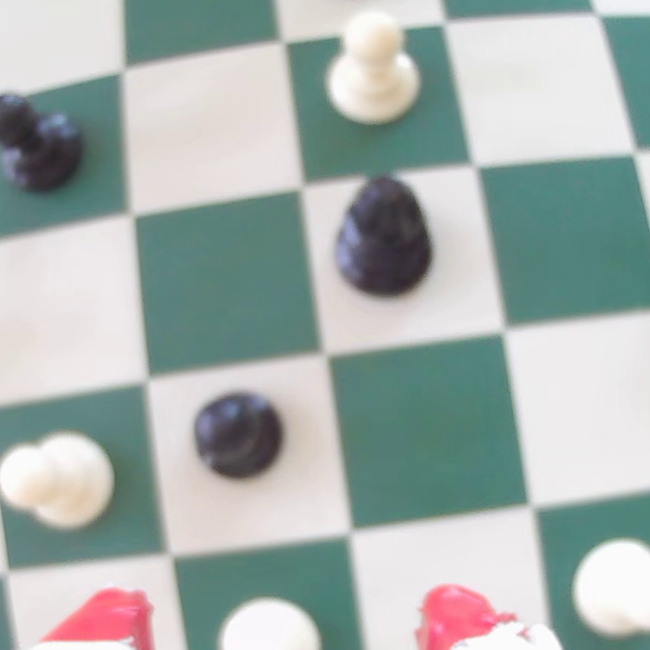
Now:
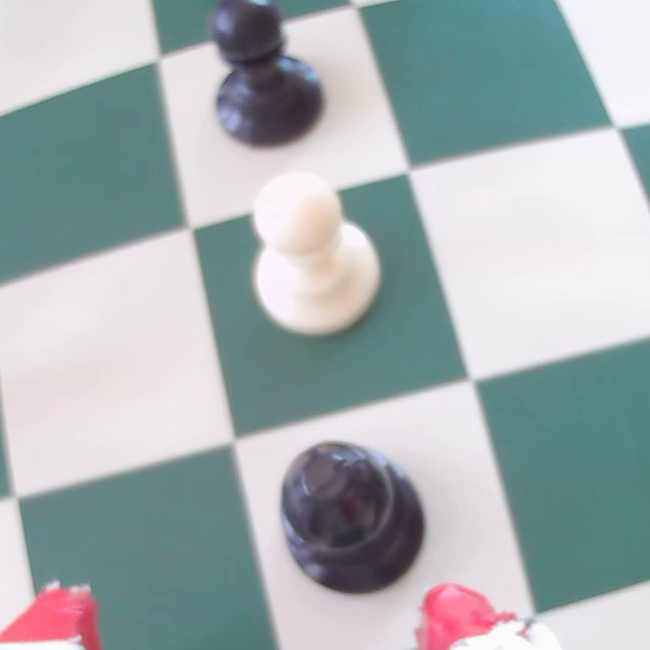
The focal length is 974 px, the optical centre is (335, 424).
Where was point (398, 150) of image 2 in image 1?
[439, 7]
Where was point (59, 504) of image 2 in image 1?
[167, 223]
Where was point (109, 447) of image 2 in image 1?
[210, 185]
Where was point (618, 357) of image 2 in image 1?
[580, 166]
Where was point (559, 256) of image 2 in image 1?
[545, 94]
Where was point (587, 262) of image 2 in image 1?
[565, 101]
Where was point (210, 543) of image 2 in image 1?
[278, 257]
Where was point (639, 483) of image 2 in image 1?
[586, 253]
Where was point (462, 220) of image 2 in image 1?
[479, 60]
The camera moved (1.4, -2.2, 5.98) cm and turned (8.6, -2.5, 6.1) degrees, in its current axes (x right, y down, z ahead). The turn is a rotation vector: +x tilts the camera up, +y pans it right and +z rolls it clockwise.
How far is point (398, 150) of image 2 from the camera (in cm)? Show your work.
Match in image 1: (439, 7)
Lens distortion: too large to triangulate
Depth by eye ≈ 15.6 cm
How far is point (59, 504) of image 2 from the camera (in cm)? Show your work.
Match in image 1: (167, 223)
Lens distortion: too large to triangulate
Depth by eye ≈ 14.9 cm
